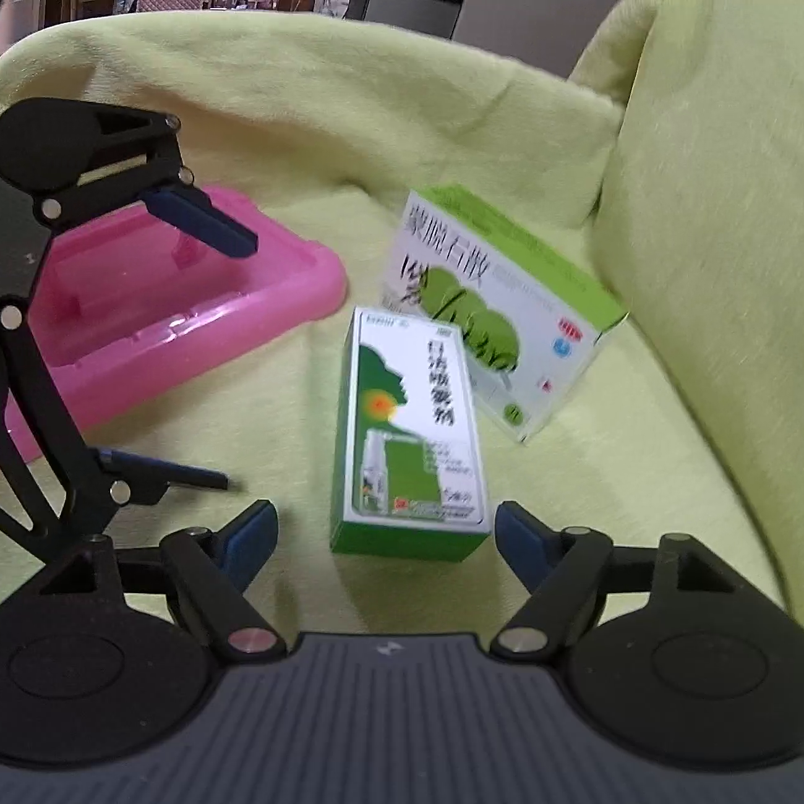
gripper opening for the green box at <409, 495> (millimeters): 56
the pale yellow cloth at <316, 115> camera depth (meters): 0.30
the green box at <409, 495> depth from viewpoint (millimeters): 159
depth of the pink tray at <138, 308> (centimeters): 22
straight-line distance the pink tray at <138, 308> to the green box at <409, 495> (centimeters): 18
